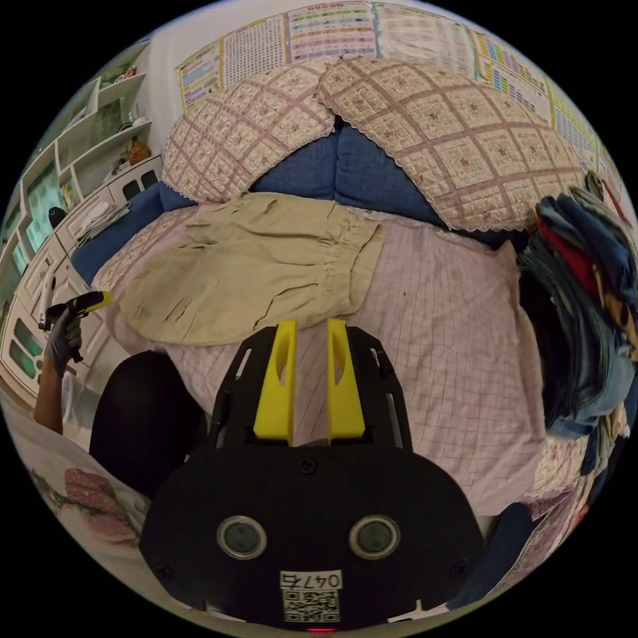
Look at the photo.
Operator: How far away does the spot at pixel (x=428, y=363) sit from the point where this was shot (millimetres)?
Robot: 256 mm
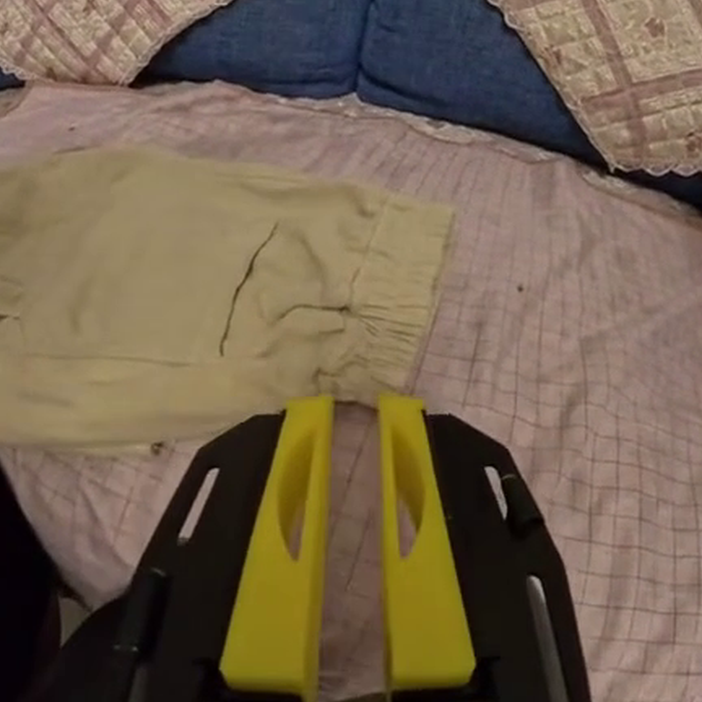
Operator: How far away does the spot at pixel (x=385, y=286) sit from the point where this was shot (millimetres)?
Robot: 328 mm
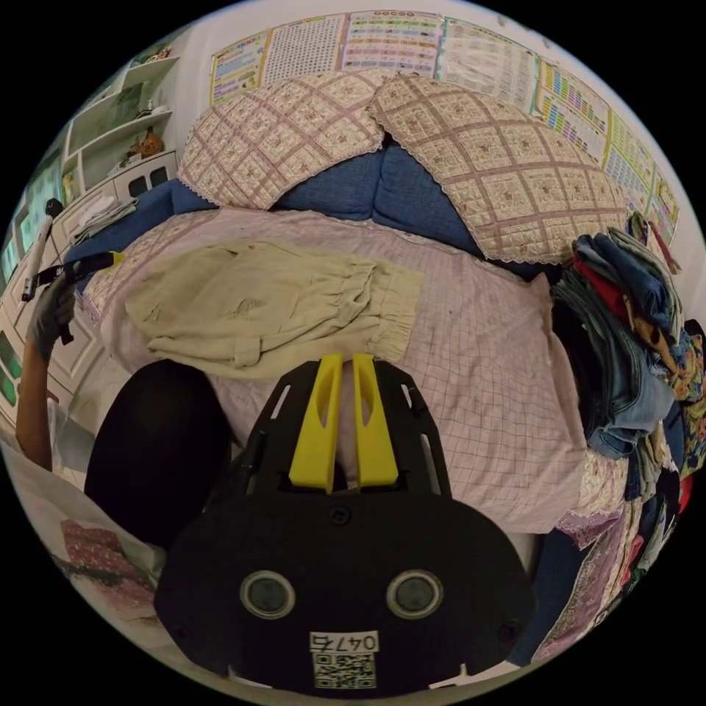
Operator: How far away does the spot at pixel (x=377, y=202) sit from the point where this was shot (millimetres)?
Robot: 600 mm
